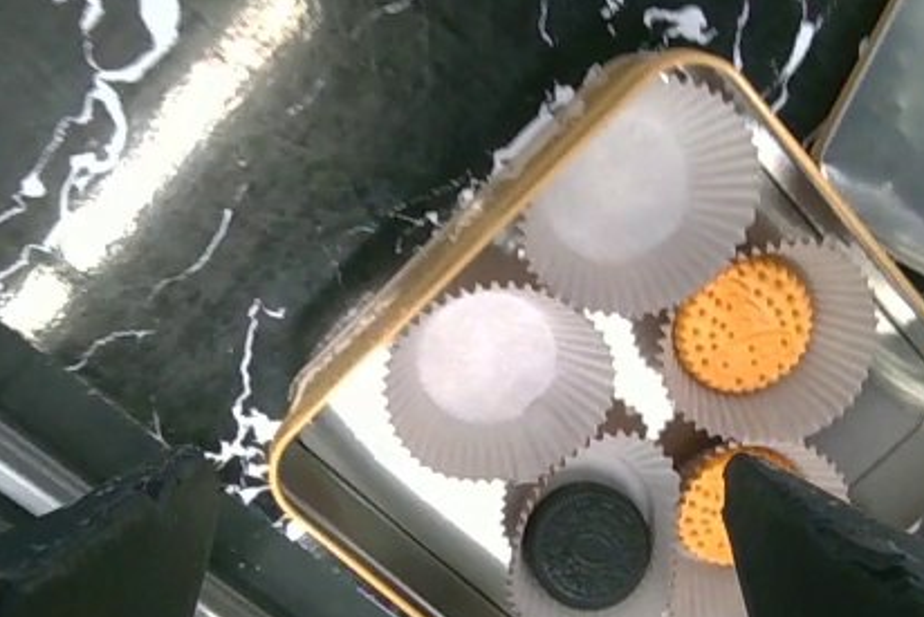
### Is the width of the round black cookie above 30 millimeters?
[A] Yes [B] No
A

### Say the depth of the round black cookie.
[A] 314 millimeters [B] 645 millimeters
A

